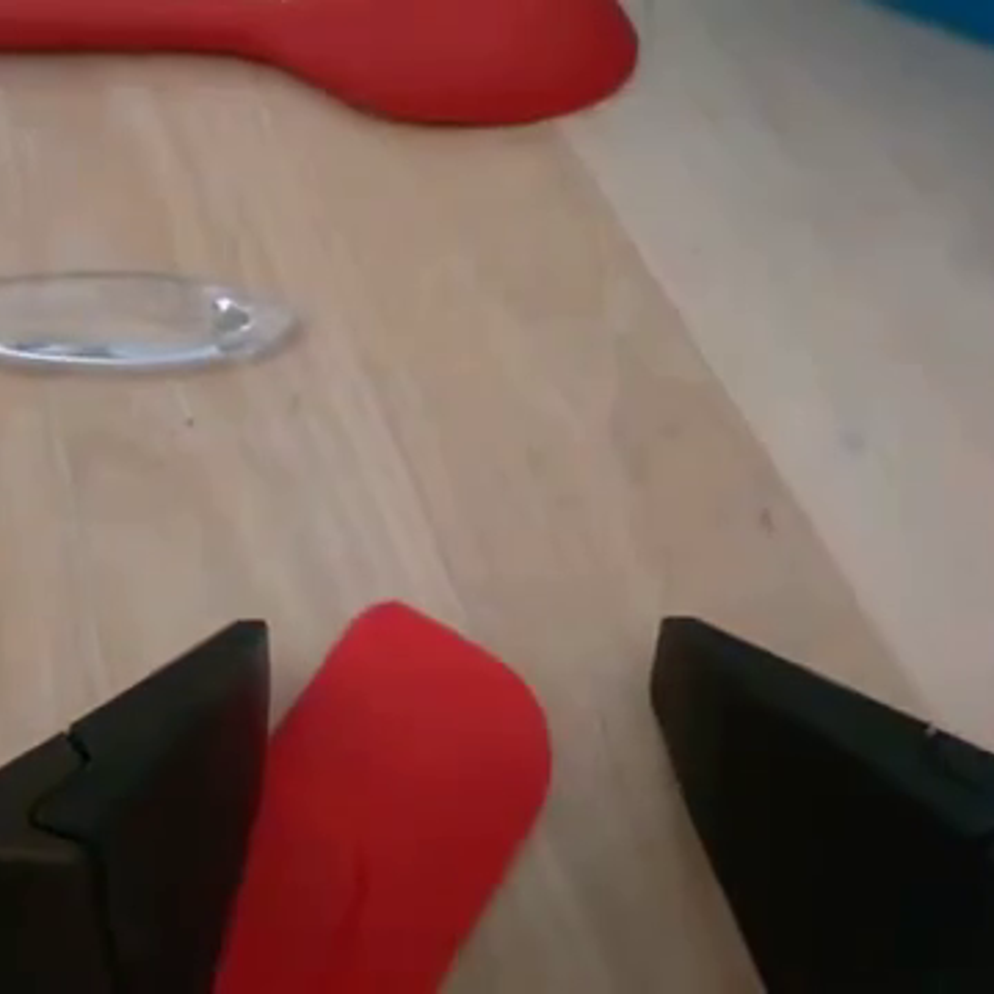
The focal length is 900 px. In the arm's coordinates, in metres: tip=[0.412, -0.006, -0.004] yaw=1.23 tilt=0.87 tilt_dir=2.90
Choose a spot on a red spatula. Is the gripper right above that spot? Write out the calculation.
Red spatula: pixel (429, 59)
Going straight down, the gripper lands at: (462, 661)
Gap right in the image ~ -0.001 m
Gap up in the image ~ 0.112 m
Image right, in the arm's axes = (cos(yaw), sin(yaw)) = (cos(1.23), sin(1.23)) = (0.334, 0.942)
Image up, in the arm's axes = (-sin(yaw), cos(yaw)) = (-0.942, 0.334)
Move = gap right * image right + gap up * image up = -0.001 * (0.334, 0.942) + 0.112 * (-0.942, 0.334) = (-0.106, 0.036) m
Goal = tip + move = (0.412, -0.006) + (-0.106, 0.036) = (0.306, 0.030) m
Distance to move = sqrt((-0.106)**2 + 0.036**2) = 0.112 m
Lined up (within 0.02 m)? 0.112 >= 0.02, so no
